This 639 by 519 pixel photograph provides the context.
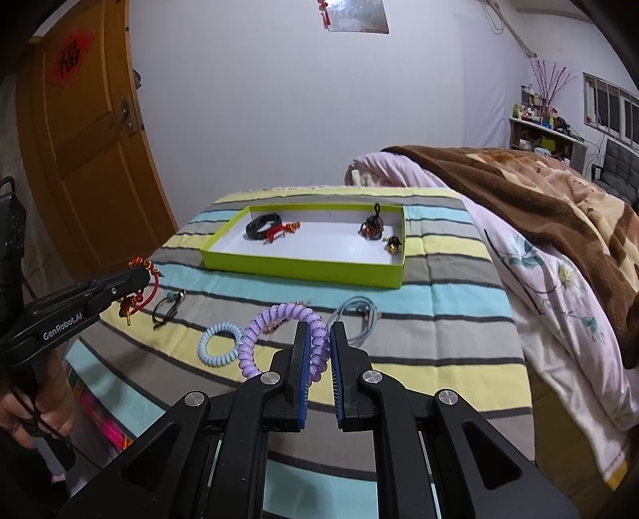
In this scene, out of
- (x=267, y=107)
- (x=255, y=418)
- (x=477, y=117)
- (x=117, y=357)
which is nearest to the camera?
(x=255, y=418)

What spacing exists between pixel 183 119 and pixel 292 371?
4.765 feet

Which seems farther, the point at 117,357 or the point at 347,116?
the point at 347,116

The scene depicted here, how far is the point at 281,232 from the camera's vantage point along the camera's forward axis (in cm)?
39.3

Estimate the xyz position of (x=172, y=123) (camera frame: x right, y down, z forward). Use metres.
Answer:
(-0.799, -0.796, 1.004)

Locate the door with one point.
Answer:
(80,160)

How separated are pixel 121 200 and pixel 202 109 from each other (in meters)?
0.637

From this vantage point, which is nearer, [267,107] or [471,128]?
[267,107]

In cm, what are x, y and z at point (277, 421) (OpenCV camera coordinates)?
(-1.2, 4.5, 6.1)

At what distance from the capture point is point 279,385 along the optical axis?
0.072 meters

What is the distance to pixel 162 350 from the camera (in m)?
0.229

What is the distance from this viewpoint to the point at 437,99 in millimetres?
1224

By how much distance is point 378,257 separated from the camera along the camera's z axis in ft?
1.012

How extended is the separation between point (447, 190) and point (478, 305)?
332 mm

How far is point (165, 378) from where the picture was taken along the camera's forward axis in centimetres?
19.9

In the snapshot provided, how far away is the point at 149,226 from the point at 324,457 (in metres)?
1.244

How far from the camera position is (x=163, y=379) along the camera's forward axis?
19.8 centimetres

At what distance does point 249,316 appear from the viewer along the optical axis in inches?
10.23
